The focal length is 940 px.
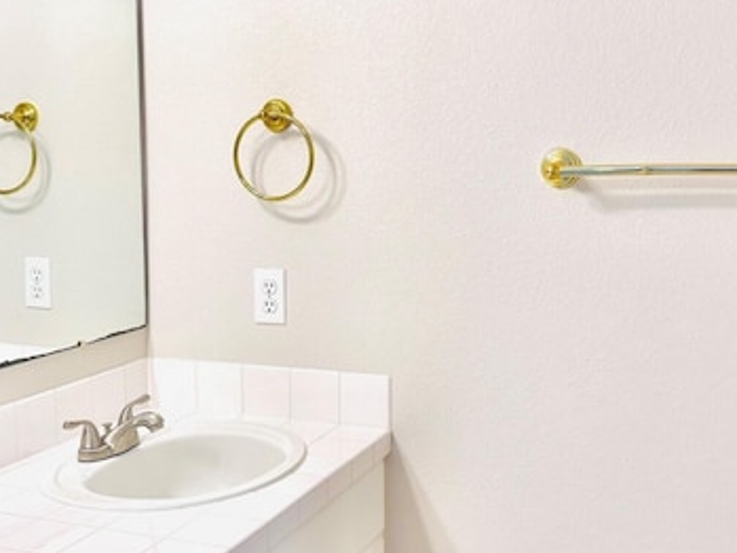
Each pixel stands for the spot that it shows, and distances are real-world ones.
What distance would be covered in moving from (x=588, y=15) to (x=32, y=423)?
1190 mm

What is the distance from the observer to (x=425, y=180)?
5.55ft

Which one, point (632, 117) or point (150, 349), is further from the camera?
point (150, 349)

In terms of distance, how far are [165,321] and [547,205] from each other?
2.71ft

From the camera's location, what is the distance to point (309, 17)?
5.71 feet

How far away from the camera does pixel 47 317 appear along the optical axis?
1.74m

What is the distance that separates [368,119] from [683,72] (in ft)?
1.80

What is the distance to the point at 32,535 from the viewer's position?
4.28 ft

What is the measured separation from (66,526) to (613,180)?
1.01 m

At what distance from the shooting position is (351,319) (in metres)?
1.77

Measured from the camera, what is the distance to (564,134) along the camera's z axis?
160 centimetres

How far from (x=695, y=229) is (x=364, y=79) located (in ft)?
2.09

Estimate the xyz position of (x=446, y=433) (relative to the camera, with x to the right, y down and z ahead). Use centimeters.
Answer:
(14, 29, 172)

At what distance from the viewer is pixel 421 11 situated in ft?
5.47

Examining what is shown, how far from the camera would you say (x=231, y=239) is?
6.07ft

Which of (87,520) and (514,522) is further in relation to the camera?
(514,522)

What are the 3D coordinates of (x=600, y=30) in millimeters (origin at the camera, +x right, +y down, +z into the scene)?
(387, -410, 1558)

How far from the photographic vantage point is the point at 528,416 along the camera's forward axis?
1.66m

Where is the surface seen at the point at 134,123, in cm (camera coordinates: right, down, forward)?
(-47, -31, 189)

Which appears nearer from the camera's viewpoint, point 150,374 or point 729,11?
point 729,11

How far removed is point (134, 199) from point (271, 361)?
0.44 meters
